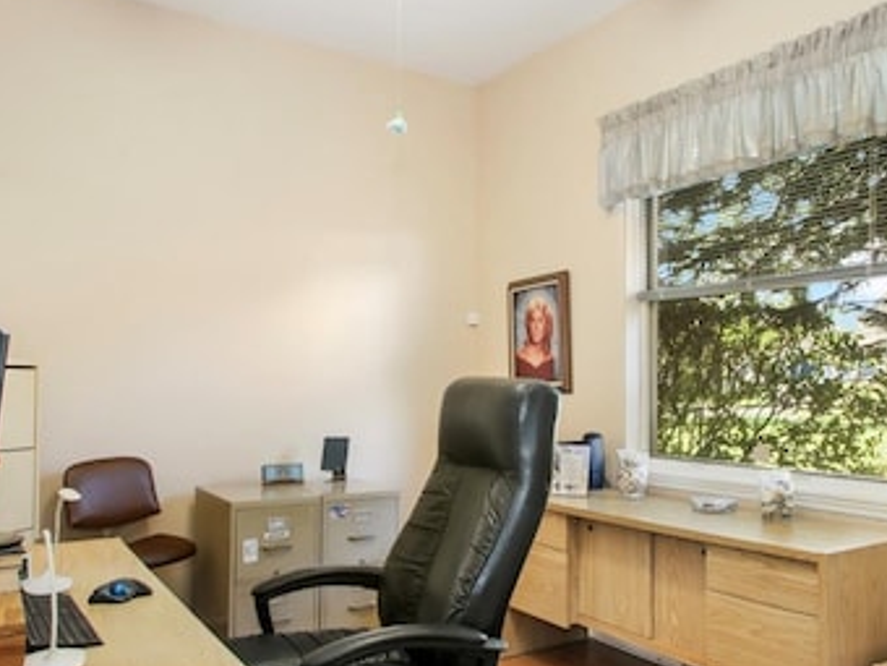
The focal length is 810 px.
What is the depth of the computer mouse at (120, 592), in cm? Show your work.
Edges: (88, 597), (151, 589)
Physical span ≈ 13.5 cm
Span in pixels = √((151 − 88)² + (597 − 589)²) = 64 px
Depth = focal length × physical span / span in pixels = 810 × 13.5 / 64 = 170.9 cm
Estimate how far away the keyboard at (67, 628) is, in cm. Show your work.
Edges: (26, 641), (102, 641)
Physical span ≈ 14.0 cm
Span in pixels = 102 − 26 = 76 px
Depth = focal length × physical span / span in pixels = 810 × 14.0 / 76 = 149.2 cm
